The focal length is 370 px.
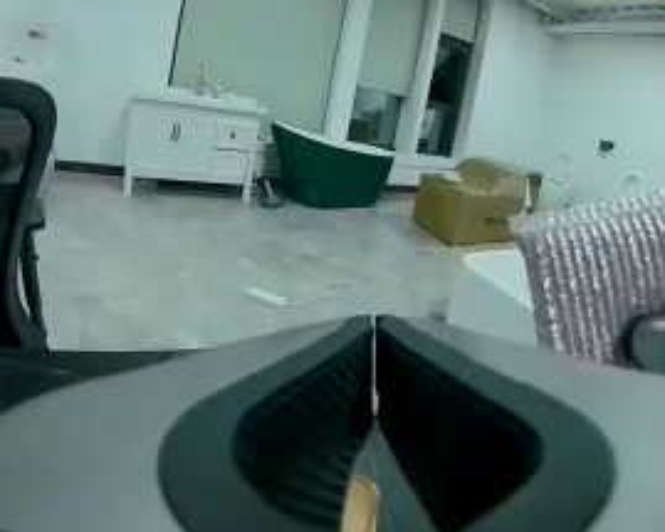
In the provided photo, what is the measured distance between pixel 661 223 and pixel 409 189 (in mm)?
4192

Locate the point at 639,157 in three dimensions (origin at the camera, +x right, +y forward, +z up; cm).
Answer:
(361.3, 343.8, 103.3)

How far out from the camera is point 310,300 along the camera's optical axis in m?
1.978

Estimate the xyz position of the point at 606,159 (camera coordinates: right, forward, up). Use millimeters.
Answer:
(3415, 3799, 1110)

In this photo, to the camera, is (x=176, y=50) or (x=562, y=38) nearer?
(x=176, y=50)

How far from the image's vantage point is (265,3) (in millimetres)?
2801

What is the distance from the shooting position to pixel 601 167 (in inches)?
152.69

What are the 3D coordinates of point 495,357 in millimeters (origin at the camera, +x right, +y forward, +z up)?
(37, 85, -23)

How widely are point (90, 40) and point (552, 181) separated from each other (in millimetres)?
5119

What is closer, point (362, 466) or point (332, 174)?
point (362, 466)

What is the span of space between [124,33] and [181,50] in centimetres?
50.7

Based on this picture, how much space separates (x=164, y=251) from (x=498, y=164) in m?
2.729

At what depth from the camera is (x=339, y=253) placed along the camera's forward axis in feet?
8.243

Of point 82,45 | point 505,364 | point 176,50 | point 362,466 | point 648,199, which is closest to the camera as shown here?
point 505,364

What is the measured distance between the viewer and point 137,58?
8.453 feet

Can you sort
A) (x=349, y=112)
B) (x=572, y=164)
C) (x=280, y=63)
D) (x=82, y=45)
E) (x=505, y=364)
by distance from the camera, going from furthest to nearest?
(x=572, y=164) → (x=349, y=112) → (x=280, y=63) → (x=82, y=45) → (x=505, y=364)

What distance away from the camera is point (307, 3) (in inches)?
115.80

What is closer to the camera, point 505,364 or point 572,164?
point 505,364

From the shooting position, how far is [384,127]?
13.189ft

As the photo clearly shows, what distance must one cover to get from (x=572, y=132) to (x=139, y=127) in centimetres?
496.7

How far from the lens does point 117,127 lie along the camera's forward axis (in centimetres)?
278.7

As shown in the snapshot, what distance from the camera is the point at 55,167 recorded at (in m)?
2.724

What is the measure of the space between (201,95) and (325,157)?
3.867ft
